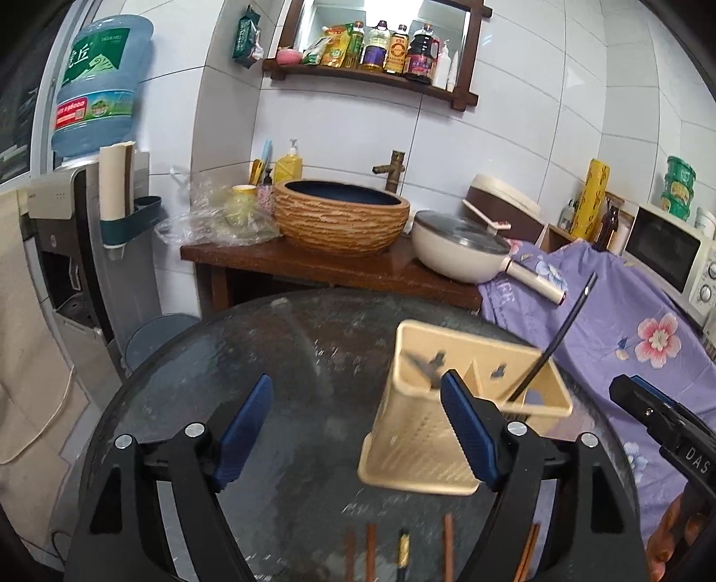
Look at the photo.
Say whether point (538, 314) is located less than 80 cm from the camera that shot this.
yes

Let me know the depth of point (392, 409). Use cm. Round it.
17 cm

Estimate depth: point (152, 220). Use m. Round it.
0.53 m

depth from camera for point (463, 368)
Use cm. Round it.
22 cm

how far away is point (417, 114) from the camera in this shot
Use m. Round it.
0.80 m

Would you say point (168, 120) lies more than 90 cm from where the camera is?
no

